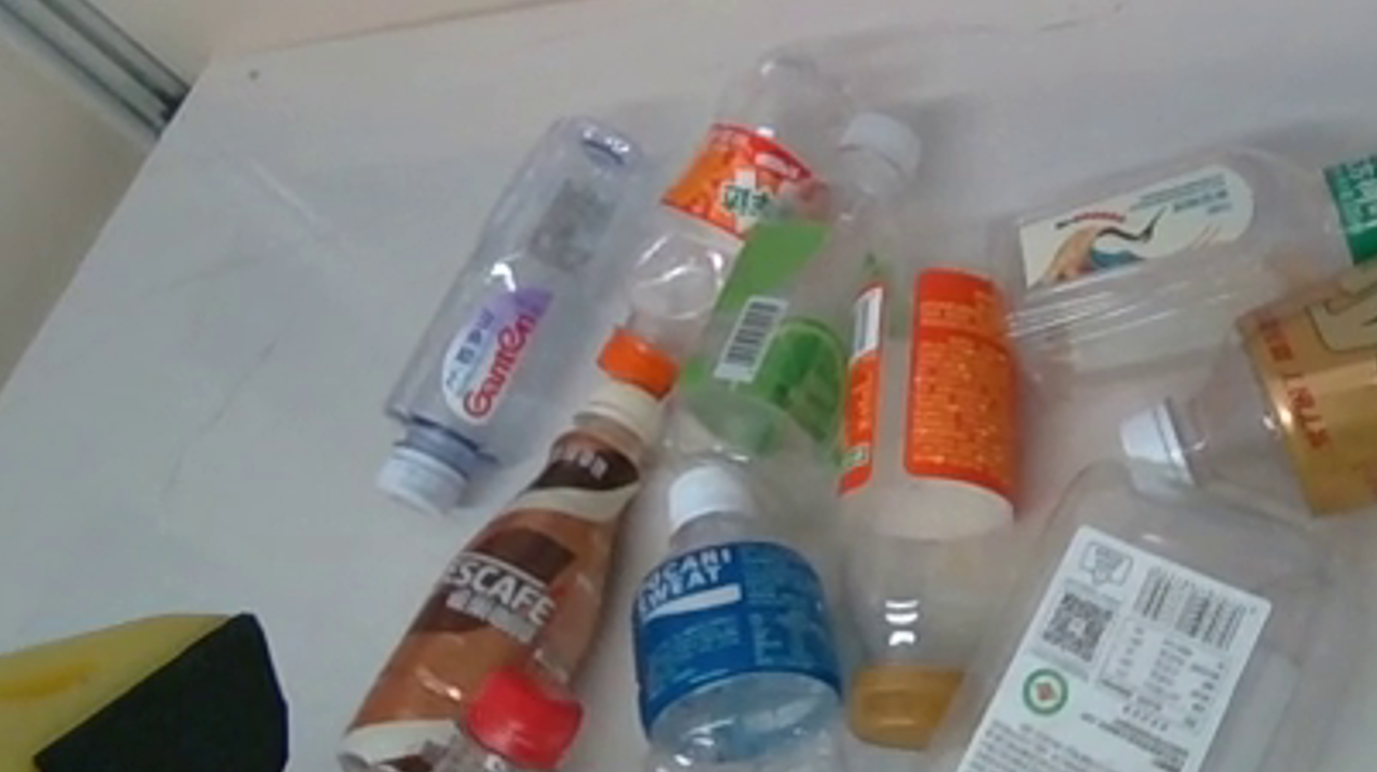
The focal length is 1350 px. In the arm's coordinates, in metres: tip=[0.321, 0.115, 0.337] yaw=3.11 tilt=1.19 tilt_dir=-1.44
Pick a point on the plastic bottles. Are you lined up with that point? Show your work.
Plastic bottles: pixel (946, 406)
Going straight down, the gripper lands: below the picture
Error right in the picture ≈ -0.093 m
Error up in the picture ≈ 0.194 m
Picture right, in the arm's axes = (cos(yaw), sin(yaw)) = (cos(3.11), sin(3.11)) = (-1.000, 0.032)
Picture up, in the arm's axes = (-sin(yaw), cos(yaw)) = (-0.032, -1.000)
Move = error right · picture right + error up · picture up = -0.093 · (-1.000, 0.032) + 0.194 · (-0.032, -1.000) = (0.087, -0.197) m
Target = tip + move = (0.321, 0.115) + (0.087, -0.197) = (0.408, -0.082) m
Length of the move = √(0.087² + (-0.197)²) = 0.215 m
Lined up (within 0.02 m)? 0.215 ≥ 0.02, so no
